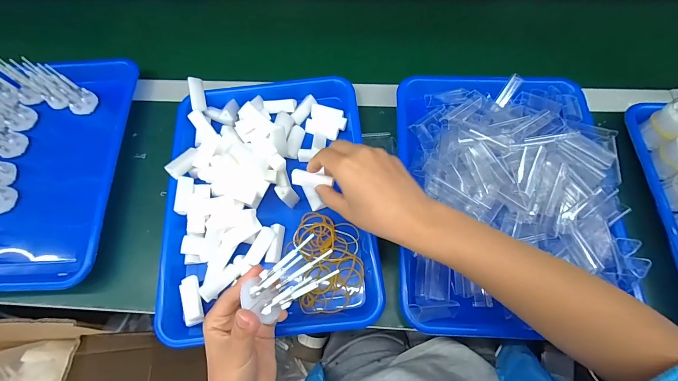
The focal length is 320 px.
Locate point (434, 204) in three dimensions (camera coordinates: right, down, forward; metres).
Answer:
(0.084, 0.012, 0.280)

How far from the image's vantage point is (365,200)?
28.1cm

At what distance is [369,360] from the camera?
49.1 cm

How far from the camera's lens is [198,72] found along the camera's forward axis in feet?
2.860

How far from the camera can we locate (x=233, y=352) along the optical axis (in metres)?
0.255

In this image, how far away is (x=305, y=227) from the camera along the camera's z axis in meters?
0.394

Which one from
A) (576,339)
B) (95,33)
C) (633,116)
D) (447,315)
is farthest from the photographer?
(95,33)

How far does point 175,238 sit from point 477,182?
0.360m

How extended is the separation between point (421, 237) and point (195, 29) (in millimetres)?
832

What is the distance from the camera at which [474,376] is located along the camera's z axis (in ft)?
1.369

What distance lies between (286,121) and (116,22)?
0.657 meters

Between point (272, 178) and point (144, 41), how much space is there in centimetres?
68.0

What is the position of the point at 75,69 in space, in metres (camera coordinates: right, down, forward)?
(-0.368, -0.169, 0.444)

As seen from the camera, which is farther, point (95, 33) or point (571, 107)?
point (95, 33)

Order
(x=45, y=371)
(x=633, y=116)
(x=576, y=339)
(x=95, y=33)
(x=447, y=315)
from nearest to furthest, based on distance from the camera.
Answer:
(x=576, y=339) < (x=447, y=315) < (x=633, y=116) < (x=45, y=371) < (x=95, y=33)

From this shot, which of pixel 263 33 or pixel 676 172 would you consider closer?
pixel 676 172

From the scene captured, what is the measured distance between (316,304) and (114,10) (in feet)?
2.753

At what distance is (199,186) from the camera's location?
15.90 inches

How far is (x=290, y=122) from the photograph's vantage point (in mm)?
440

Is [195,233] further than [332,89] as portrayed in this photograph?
No

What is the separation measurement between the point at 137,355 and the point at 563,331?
579 millimetres

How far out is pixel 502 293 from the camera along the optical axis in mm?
267

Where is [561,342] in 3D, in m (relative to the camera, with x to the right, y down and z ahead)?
(0.183, 0.125, 0.262)
